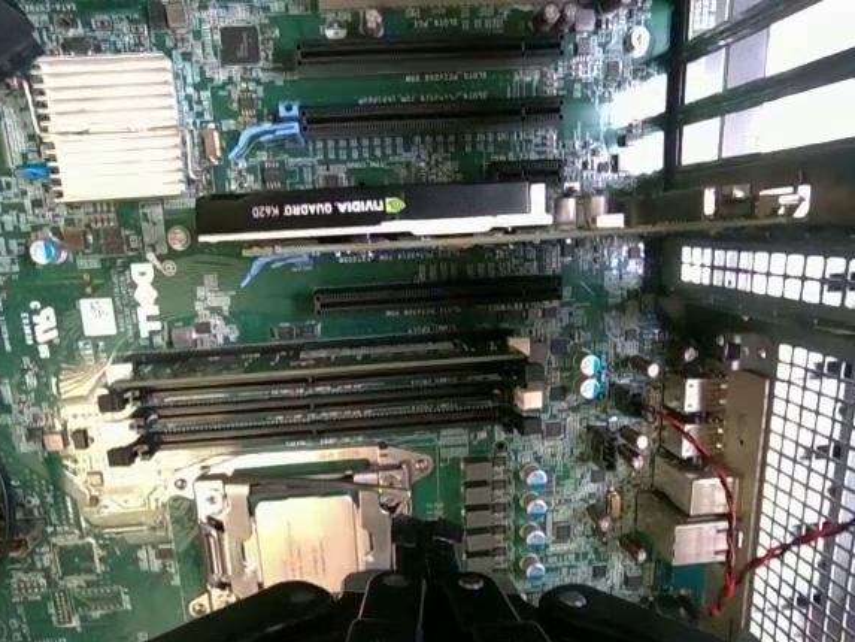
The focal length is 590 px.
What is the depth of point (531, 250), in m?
0.22
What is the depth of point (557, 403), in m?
0.23
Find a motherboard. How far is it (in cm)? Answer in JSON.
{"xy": [329, 402], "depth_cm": 22.0}
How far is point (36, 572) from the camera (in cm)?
23.3
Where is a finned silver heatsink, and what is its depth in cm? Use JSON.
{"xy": [106, 111], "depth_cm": 18.7}
